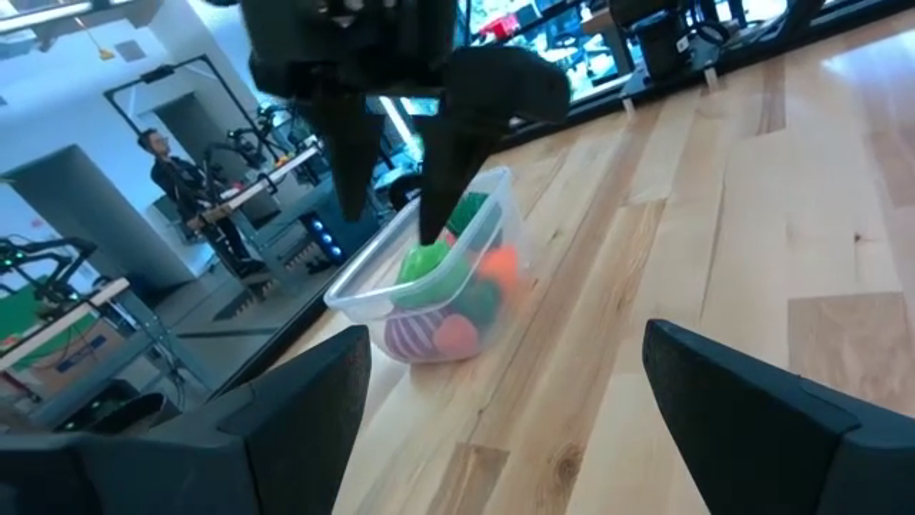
Which way should the end effector shift to line up with the bright green toy fruit at (x=423, y=258), left or right?
Left
What advance is still needed to bring the fingertips level with the bright green toy fruit at (x=423, y=258)? Roughly is fine. Say it as you would aloud.
Twenty-four centimetres
